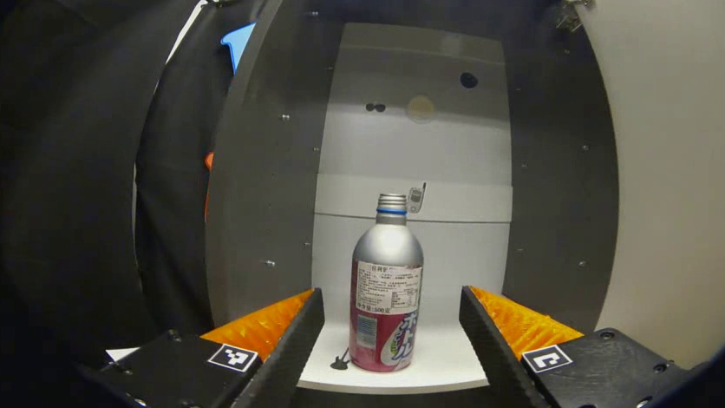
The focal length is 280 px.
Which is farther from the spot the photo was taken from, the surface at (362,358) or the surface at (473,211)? the surface at (473,211)
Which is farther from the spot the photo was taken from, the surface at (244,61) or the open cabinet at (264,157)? the open cabinet at (264,157)
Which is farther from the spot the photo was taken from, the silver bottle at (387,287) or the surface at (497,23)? the surface at (497,23)
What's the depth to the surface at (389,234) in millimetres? roughly 215 mm
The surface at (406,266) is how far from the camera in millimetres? roughly 205 mm
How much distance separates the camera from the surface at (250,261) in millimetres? roughly 212 mm
